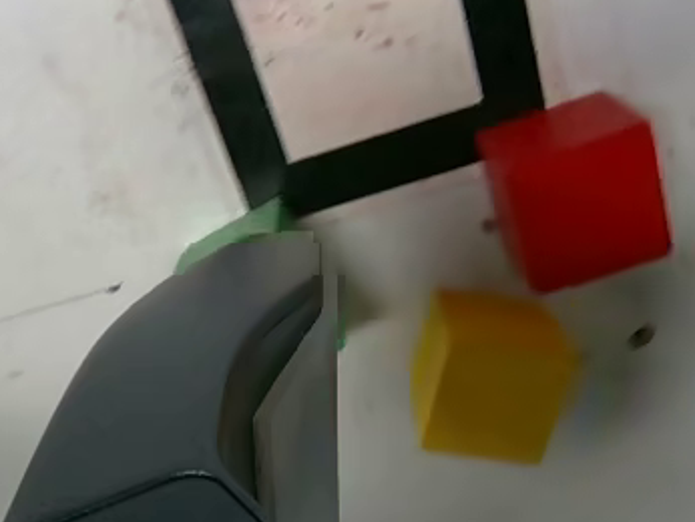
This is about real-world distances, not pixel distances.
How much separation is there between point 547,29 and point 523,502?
0.17m

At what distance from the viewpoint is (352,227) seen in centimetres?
25.7

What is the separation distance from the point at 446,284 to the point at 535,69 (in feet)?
0.24

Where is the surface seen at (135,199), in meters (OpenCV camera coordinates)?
(-0.068, -0.019, 0.253)

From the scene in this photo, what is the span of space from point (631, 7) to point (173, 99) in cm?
13.5

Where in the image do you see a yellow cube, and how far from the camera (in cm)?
[493,376], 23.3 cm

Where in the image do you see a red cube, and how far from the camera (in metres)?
(575, 191), 0.212 metres

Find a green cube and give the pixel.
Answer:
(258, 223)

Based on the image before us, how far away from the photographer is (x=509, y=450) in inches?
9.56

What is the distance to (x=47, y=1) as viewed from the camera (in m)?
0.23

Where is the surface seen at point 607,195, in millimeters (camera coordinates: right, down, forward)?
(68, -17, 212)

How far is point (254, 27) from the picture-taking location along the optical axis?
0.23 meters

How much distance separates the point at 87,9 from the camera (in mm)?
230

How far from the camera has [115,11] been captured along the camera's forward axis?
231 millimetres

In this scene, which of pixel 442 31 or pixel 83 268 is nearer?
pixel 442 31

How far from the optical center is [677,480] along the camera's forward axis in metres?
0.30

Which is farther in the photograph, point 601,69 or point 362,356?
point 362,356

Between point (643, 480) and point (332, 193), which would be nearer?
point (332, 193)

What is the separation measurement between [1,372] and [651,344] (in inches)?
9.14

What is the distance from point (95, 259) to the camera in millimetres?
261
